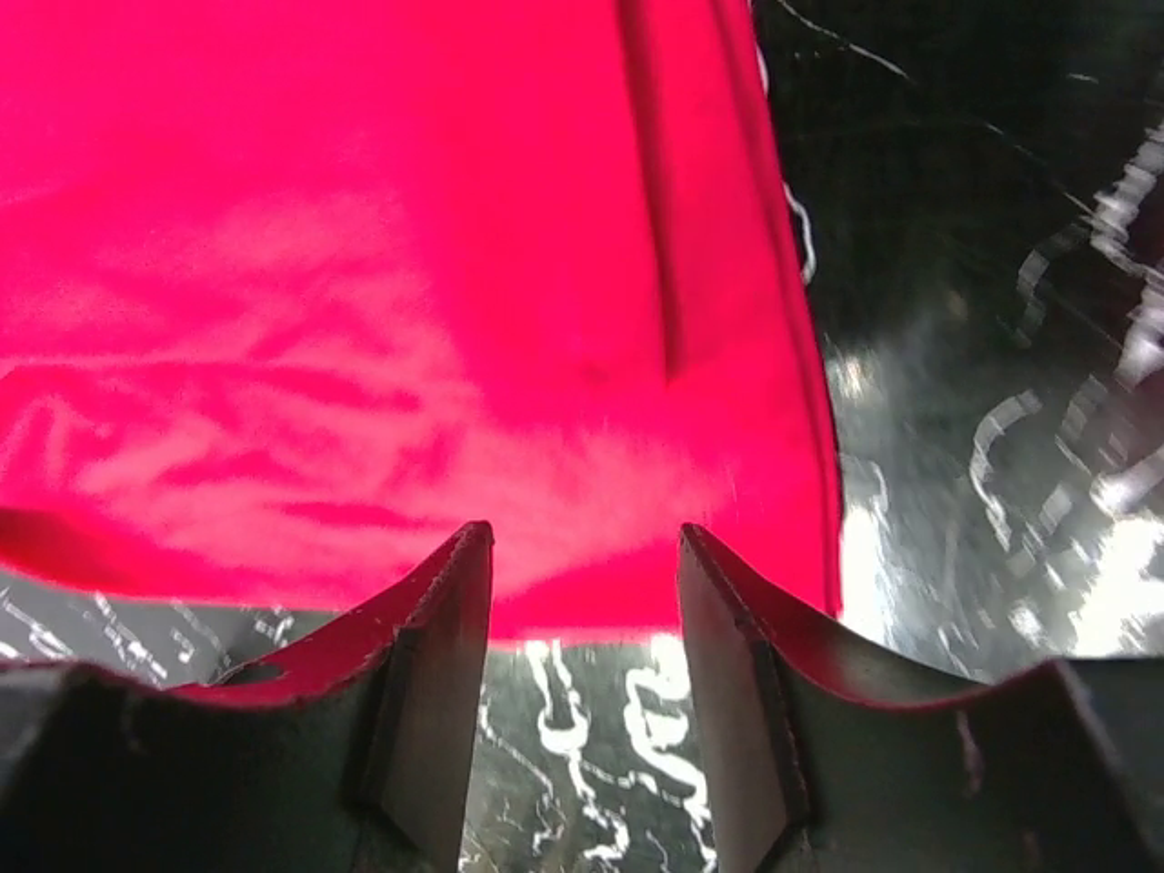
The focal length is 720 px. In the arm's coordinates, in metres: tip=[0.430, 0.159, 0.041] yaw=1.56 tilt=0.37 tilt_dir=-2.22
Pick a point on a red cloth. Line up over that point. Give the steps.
Red cloth: pixel (373, 273)
Spot straight below the gripper: (620, 449)
Gap right in the picture ≈ -0.055 m
Gap up in the picture ≈ 0.041 m
Picture right, in the arm's axes = (cos(yaw), sin(yaw)) = (cos(1.56), sin(1.56)) = (0.011, 1.000)
Picture up, in the arm's axes = (-sin(yaw), cos(yaw)) = (-1.000, 0.011)
Move = gap right * picture right + gap up * picture up = -0.055 * (0.011, 1.000) + 0.041 * (-1.000, 0.011) = (-0.042, -0.055) m
Goal = tip + move = (0.430, 0.159) + (-0.042, -0.055) = (0.388, 0.104) m
Length of the move = sqrt((-0.042)^2 + (-0.055)^2) = 0.069 m
Lined up before moving (within 0.02 m)? 0.069 >= 0.02, so no
